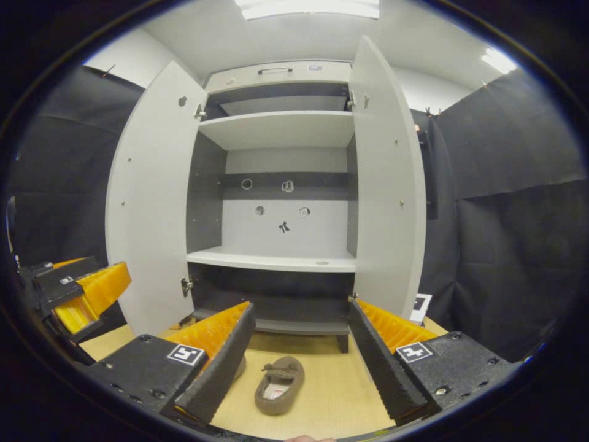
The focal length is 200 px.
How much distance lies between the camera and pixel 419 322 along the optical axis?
1.424 ft

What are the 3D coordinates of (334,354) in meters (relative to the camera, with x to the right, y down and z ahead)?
(0.113, 0.426, 0.424)

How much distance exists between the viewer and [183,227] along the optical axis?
1.591 feet

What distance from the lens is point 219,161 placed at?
69.4cm

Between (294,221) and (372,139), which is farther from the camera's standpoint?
(294,221)

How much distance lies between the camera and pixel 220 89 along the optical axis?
1.567 feet

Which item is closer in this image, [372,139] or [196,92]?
[372,139]

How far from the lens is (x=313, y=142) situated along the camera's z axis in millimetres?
667

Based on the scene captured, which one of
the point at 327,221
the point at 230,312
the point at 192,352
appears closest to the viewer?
the point at 192,352

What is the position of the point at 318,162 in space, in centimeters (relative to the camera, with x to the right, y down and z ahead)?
(9.1, -25.0, 71.3)

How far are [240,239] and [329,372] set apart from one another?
0.616 meters

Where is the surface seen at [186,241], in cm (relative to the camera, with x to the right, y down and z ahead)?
(-31.0, 6.5, 49.8)

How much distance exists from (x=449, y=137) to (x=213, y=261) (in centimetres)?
143.7

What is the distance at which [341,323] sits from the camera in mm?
442

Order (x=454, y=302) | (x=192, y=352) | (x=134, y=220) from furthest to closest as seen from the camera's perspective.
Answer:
(x=454, y=302) > (x=134, y=220) > (x=192, y=352)

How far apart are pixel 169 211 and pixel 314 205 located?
0.490m

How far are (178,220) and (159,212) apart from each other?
84 millimetres

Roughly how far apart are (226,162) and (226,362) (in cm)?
81.4

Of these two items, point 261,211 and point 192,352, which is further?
point 261,211

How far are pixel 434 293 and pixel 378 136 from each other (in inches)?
45.83

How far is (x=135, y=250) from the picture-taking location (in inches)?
11.63

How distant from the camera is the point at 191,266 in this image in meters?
0.512

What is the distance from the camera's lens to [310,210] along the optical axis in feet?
2.362
